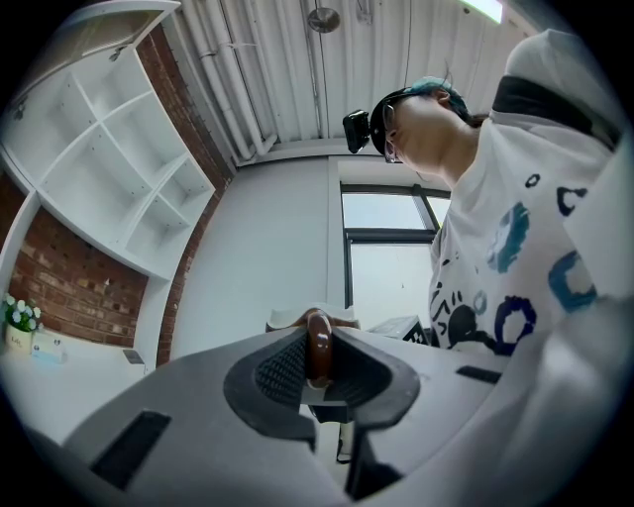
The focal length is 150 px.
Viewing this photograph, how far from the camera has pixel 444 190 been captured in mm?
1466

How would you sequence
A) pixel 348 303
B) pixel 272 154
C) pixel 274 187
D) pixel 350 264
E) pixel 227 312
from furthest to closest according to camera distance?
pixel 272 154
pixel 274 187
pixel 350 264
pixel 348 303
pixel 227 312

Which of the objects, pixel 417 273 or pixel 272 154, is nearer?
pixel 417 273

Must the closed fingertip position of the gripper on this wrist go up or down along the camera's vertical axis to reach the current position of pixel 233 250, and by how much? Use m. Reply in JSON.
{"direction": "up", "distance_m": 0.076}

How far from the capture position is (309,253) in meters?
0.925

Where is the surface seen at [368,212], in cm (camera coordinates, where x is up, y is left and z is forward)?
(41.2, -51.1, 143.6)

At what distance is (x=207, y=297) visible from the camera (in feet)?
2.752

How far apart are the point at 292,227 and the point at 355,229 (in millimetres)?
546

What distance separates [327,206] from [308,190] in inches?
10.19

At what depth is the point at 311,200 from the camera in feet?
3.763

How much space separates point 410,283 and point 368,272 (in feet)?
1.135

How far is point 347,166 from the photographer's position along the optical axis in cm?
140.1

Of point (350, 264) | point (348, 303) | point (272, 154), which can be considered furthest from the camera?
point (272, 154)

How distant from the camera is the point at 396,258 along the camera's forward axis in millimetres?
1140

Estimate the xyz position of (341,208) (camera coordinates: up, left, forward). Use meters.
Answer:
(0.327, -0.175, 1.056)

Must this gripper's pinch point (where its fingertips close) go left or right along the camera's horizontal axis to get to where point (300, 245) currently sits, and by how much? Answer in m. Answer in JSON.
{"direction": "left", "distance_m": 0.115}

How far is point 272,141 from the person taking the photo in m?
1.360

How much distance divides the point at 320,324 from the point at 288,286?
766 millimetres

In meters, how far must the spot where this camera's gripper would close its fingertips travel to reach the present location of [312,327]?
0.016

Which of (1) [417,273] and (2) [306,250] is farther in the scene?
(1) [417,273]

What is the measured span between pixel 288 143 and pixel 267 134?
10.50 inches

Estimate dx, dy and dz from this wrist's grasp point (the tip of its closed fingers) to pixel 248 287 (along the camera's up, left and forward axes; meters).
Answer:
(-0.157, 0.428, 0.741)

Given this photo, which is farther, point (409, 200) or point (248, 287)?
point (409, 200)

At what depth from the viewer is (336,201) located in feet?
3.594

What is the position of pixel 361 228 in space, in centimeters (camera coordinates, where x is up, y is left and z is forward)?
(21.8, -38.0, 126.2)

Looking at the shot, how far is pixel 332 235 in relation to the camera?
0.954m

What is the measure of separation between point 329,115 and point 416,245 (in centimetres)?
154.2
